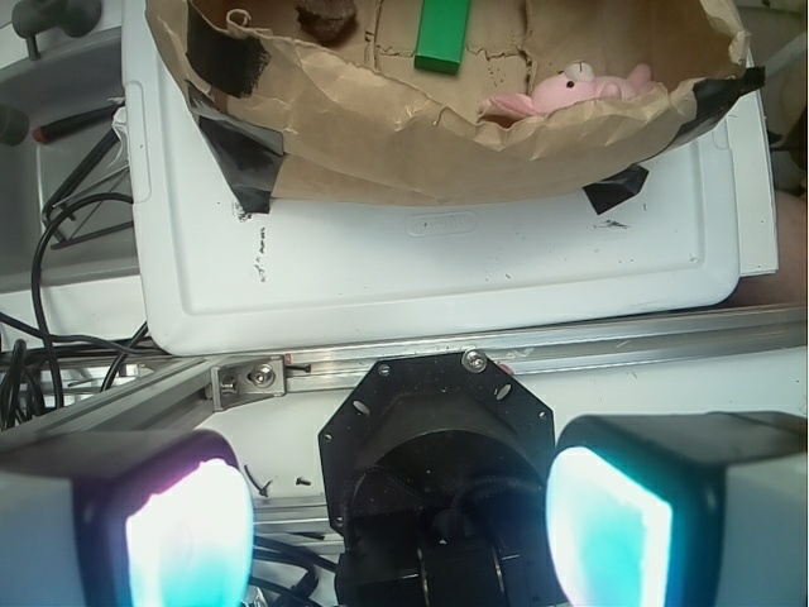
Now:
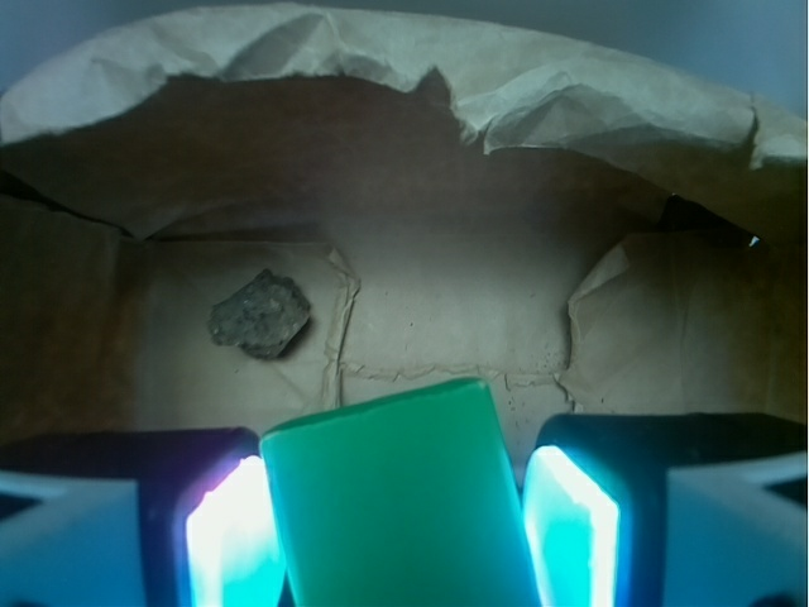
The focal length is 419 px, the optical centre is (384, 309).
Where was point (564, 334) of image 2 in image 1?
[523, 20]
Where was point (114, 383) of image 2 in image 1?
hidden
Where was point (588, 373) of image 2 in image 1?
[539, 42]
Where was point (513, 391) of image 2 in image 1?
[491, 60]
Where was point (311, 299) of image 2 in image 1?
[353, 5]
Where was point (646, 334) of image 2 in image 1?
[577, 18]
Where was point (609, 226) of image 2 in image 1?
out of view
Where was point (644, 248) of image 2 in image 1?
out of view
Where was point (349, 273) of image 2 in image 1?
out of view
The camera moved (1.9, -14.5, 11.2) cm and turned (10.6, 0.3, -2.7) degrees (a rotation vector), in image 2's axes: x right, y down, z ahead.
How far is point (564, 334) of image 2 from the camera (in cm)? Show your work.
In image 1: (523, 20)
Lens distortion: too large to triangulate
Depth ≈ 18.1 cm
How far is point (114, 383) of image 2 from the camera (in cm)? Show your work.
In image 1: hidden, so can't triangulate
Depth ≈ 17.4 cm
